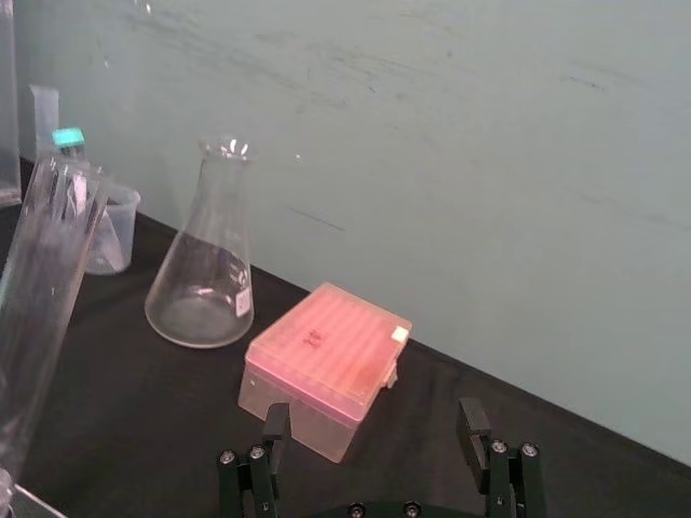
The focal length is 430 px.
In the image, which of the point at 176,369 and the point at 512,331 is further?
the point at 512,331

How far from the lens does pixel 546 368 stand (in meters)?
0.66

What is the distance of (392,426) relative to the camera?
12.60 inches

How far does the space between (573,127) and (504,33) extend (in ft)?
0.49

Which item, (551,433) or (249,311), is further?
(551,433)

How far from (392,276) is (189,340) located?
0.42 metres

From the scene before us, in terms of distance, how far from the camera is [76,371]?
27.4 cm

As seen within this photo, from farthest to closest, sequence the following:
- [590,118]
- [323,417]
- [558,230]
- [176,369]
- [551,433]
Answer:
[558,230]
[590,118]
[551,433]
[176,369]
[323,417]

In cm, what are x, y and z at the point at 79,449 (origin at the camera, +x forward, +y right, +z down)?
(23.2, -14.9, 10.1)

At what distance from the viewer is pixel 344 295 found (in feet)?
1.17

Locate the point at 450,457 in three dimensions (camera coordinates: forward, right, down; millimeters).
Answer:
(313, 75, 142)

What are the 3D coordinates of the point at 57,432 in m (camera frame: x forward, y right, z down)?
(0.236, -0.164, 0.093)

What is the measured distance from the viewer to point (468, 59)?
558mm

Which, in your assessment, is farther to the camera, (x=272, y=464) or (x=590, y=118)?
(x=590, y=118)

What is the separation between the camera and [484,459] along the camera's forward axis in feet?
0.48

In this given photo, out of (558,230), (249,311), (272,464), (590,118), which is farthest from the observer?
(558,230)

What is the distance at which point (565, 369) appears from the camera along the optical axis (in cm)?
64.7

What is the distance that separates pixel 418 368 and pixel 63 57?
0.84 metres

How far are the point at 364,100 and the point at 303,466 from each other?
512mm

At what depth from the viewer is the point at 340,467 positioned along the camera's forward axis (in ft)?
0.90

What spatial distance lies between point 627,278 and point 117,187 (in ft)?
2.06

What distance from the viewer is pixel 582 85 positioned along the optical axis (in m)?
0.53

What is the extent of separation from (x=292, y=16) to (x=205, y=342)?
511mm
